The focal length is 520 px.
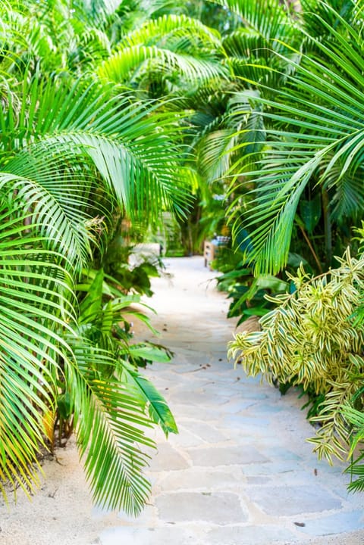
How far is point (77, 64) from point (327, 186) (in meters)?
2.18

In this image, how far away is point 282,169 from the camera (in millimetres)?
1780

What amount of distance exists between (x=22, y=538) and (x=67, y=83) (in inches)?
90.2

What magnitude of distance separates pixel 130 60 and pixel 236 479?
9.91ft

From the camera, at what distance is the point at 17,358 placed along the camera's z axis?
136 cm

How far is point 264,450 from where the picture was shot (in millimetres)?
2869

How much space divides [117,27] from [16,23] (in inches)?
97.0

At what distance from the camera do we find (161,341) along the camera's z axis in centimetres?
523

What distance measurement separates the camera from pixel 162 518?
217 cm

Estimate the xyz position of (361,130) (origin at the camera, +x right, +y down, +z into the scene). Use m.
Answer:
(0.57, -0.45, 1.66)

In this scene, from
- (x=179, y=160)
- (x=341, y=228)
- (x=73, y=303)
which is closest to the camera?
(x=179, y=160)

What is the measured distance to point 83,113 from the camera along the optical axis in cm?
203

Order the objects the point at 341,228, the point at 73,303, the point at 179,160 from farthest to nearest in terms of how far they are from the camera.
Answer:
the point at 341,228, the point at 73,303, the point at 179,160

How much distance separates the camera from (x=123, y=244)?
482 cm

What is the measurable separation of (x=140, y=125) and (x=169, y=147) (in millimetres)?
142

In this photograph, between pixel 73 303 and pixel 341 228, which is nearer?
pixel 73 303

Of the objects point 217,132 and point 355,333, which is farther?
point 217,132

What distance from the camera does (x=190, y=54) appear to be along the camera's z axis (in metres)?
4.32

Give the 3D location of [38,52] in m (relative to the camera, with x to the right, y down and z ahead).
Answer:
(-0.97, -1.49, 3.54)

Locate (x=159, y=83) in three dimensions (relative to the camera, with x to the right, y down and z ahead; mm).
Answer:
(-198, -1671, 4625)

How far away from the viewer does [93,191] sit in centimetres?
256

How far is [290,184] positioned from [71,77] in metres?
2.10

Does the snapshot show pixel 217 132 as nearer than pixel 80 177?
No
